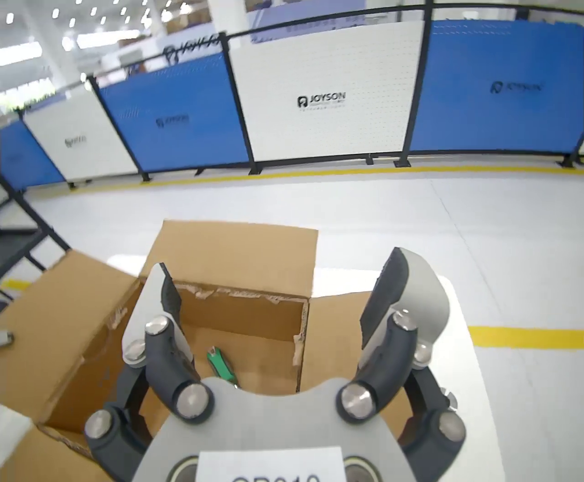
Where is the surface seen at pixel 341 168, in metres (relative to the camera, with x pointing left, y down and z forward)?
(-0.570, -0.735, 2.102)

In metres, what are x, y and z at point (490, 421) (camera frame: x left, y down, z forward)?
(-0.310, 0.259, 0.295)

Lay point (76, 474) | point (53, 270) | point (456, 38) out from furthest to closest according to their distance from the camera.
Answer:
point (456, 38) → point (53, 270) → point (76, 474)

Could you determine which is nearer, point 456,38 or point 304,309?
point 304,309

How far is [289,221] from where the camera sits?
1.671 metres

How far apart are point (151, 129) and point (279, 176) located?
58.64 inches

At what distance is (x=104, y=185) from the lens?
2.747 metres

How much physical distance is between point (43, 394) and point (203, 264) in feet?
0.863

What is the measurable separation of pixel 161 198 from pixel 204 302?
2.270 metres

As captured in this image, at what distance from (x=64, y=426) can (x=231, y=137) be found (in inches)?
92.57

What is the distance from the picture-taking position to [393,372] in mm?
64

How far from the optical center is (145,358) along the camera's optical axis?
0.254 ft

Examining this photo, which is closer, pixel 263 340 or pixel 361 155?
pixel 263 340

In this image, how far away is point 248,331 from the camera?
1.404ft

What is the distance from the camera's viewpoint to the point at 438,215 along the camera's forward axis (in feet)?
4.775

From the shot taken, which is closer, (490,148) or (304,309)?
(304,309)

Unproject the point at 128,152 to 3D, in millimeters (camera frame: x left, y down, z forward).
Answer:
(1785, -1077, 2454)

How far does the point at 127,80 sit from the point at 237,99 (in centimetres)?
111.4

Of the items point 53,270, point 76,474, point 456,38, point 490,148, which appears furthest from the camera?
point 490,148

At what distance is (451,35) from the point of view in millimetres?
1317

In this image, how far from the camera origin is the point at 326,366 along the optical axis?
0.270 m

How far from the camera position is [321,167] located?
7.153ft

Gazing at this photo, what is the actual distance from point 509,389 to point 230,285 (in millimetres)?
1072
